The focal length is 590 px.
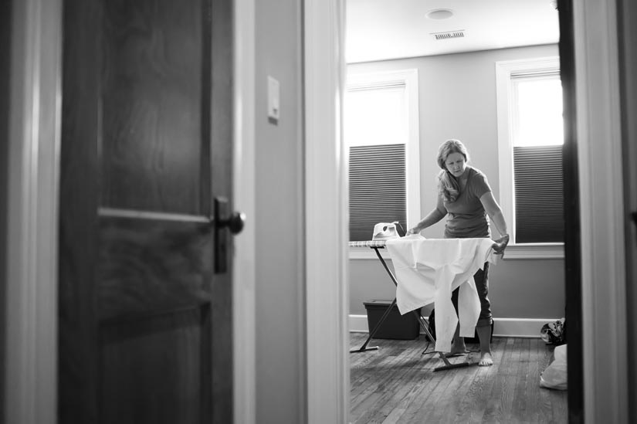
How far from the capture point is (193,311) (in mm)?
1198

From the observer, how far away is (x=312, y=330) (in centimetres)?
179

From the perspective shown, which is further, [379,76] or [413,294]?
[379,76]

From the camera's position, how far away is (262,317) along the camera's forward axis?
1.55 m

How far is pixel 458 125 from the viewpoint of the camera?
5.27m

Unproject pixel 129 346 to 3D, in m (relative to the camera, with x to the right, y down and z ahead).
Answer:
(-0.32, 0.23, 0.99)

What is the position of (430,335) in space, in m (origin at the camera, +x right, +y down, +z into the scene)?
(0.76, 0.84, 4.04)

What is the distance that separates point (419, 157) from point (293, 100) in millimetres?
3708

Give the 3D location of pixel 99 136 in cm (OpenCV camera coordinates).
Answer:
(-33, -12, 90)

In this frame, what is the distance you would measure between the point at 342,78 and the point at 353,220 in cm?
377

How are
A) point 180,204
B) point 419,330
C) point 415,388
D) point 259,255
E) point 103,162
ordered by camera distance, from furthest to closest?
1. point 419,330
2. point 415,388
3. point 259,255
4. point 180,204
5. point 103,162

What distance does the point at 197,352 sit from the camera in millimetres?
1208

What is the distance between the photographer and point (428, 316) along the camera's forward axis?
528 centimetres

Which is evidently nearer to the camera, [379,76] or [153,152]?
[153,152]

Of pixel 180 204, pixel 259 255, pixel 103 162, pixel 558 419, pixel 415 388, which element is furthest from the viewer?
pixel 415 388

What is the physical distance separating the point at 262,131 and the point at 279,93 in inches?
6.7

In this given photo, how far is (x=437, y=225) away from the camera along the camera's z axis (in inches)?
208

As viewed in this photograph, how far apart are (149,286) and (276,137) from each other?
737mm

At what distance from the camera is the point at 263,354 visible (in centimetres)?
155

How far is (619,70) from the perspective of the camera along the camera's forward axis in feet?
5.31

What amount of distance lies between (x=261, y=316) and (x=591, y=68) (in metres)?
1.12

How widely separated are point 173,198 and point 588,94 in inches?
46.2

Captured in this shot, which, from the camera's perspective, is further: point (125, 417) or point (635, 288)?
point (635, 288)
